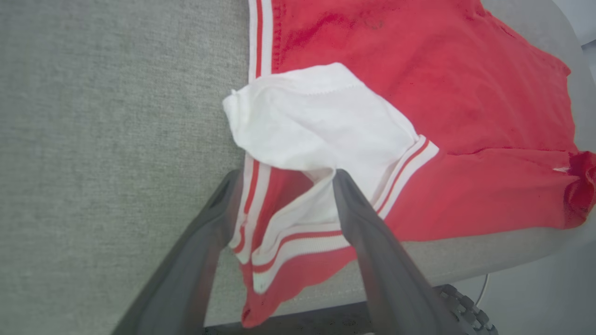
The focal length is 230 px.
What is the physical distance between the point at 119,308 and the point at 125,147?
0.080m

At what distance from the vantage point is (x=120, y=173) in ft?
0.368

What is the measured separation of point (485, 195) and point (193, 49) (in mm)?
258

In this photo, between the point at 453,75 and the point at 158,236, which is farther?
the point at 453,75

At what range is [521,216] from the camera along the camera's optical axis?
0.732 feet

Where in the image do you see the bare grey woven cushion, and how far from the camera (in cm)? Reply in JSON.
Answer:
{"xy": [92, 140], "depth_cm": 10.9}

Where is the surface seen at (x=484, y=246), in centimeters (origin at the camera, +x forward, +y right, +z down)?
(21.3, 18.2, 8.5)

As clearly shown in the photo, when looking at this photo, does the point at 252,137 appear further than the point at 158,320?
Yes

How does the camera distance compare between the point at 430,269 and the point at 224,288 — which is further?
the point at 430,269

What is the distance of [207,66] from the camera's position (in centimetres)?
13.1

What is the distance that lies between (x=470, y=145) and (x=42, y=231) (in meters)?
0.292

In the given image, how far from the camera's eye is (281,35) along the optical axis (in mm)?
142

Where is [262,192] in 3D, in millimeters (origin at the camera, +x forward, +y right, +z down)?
(120, -18, 18)

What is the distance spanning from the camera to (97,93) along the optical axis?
111 millimetres

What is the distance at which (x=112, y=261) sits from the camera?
0.108m

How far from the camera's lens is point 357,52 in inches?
6.43

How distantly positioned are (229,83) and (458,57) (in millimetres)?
207

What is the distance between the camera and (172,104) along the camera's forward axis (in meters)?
0.122
